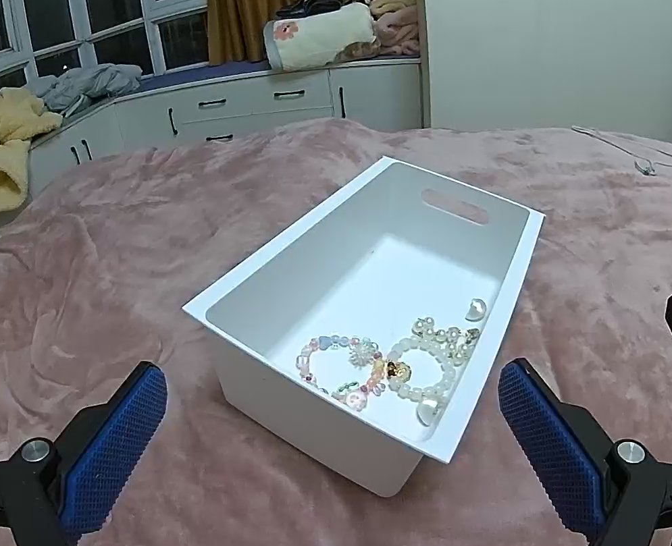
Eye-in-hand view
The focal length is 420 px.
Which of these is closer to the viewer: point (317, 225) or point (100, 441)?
Pretty sure it's point (100, 441).
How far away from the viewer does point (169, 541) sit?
About 8.6in.
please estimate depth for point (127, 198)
Roughly 28.2in from the viewpoint.
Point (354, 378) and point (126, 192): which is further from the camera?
That's point (126, 192).
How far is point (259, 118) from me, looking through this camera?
About 66.8in.
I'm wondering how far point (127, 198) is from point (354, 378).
Straight line: 23.8in.
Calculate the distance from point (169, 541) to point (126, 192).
Best guess: 27.2in.
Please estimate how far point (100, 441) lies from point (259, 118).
Around 70.6in, point to point.
